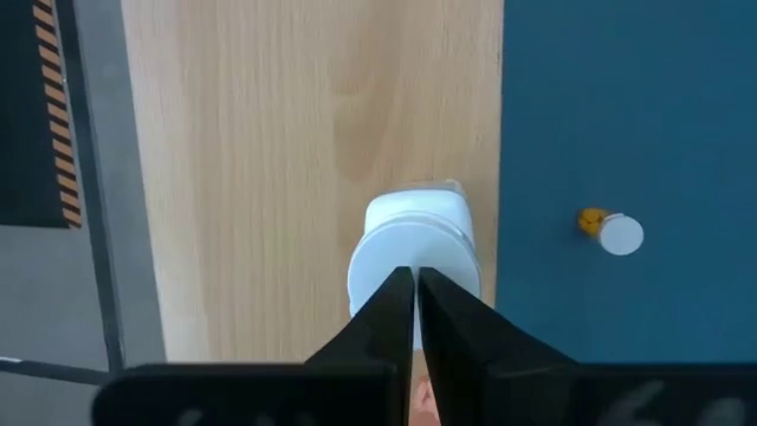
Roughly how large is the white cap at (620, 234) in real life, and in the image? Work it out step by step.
Physical span ≈ 2.7 cm
Edge pixels: (599, 234), (642, 234)
Span in the image = 642 - 599 = 43 px
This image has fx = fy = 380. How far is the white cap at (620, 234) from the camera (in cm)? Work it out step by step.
Depth = focal length · physical span / span in the image = 380 · 2.7 / 43 = 23.9 cm
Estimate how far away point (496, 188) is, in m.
0.182
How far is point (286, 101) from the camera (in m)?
0.194
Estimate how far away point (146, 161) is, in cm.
21.5
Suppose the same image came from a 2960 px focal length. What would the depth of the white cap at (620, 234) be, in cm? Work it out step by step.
Depth = focal length · physical span / span in the image = 2960 · 2.7 / 43 = 185.9 cm
